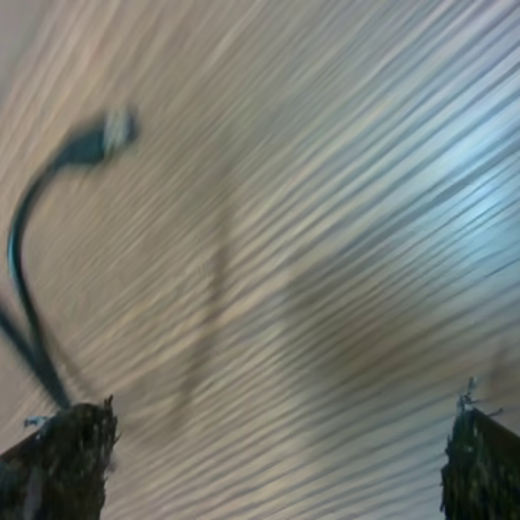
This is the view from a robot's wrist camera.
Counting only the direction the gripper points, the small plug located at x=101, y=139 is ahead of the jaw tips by 128 mm.
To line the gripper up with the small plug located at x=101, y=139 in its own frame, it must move 35 mm up.
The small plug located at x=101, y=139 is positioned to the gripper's left.
